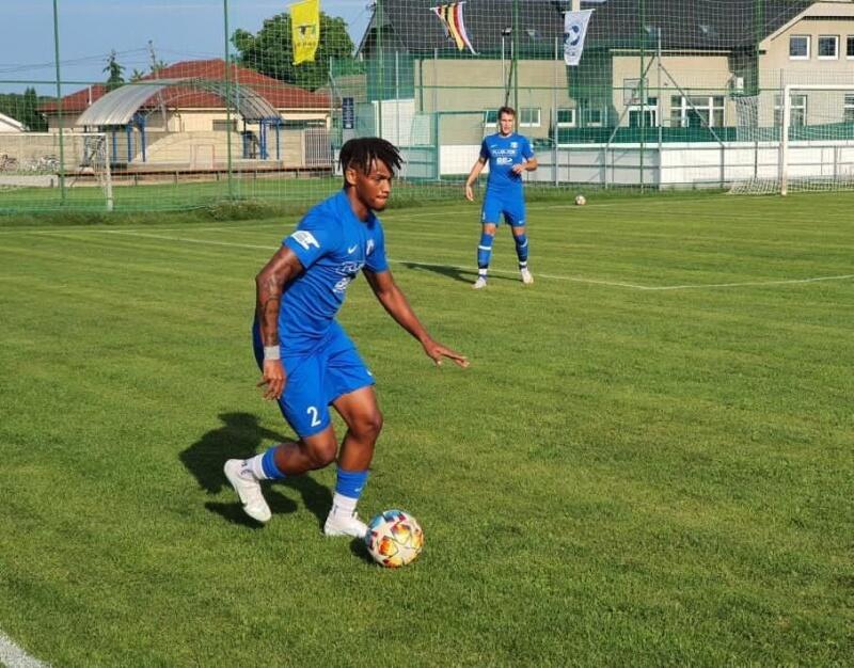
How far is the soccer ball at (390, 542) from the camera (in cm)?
568.4
